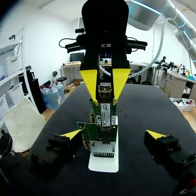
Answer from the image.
<question>Measure the straight-line distance from point (x=48, y=62) to the small metal optical module located at (x=105, y=88).</question>
<answer>approximately 2.56 m</answer>
<question>Can you measure point (x=87, y=170) to point (x=141, y=111)?</question>
<answer>approximately 0.34 m</answer>
<question>Is point (x=50, y=82) more than 4 m from where the picture was taken?</question>
<answer>no</answer>
<question>What's the camera's distance to the small metal optical module located at (x=105, y=88)?</question>
<answer>approximately 0.12 m</answer>
<question>When you look at this photo, can you tell me which of the two, point (x=140, y=36) or point (x=74, y=102), is positioned farther away from the camera that took it?</question>
<answer>point (x=140, y=36)</answer>
<question>which one is more distant point (x=145, y=65) or point (x=141, y=111)</question>
<answer>point (x=145, y=65)</answer>
<question>From where this photo was taken, how far away is point (x=48, y=62)?</question>
<answer>approximately 1.99 m</answer>
<question>I want to know how far point (x=87, y=170) is from the camera.</question>
<answer>approximately 0.17 m</answer>
